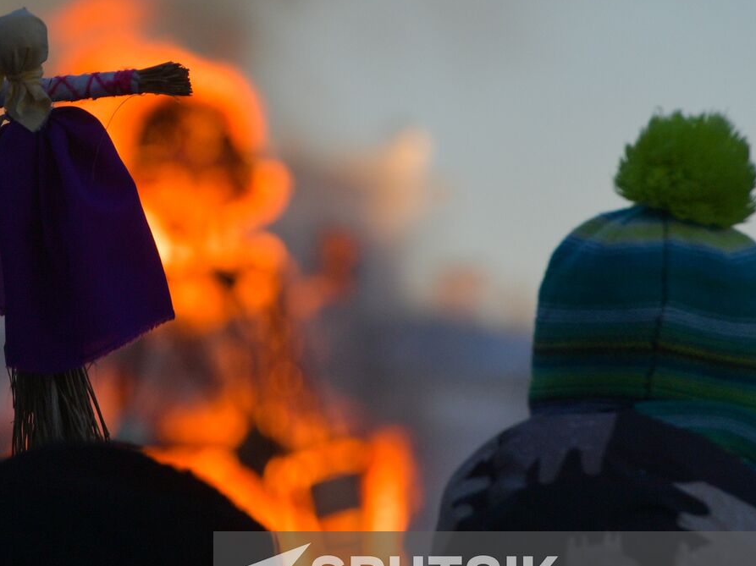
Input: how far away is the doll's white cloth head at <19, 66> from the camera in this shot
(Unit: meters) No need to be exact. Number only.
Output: 1.3
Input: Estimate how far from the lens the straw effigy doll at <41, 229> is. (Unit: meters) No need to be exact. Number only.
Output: 1.3
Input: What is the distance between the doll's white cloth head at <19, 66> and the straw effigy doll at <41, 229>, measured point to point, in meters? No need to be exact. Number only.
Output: 0.1
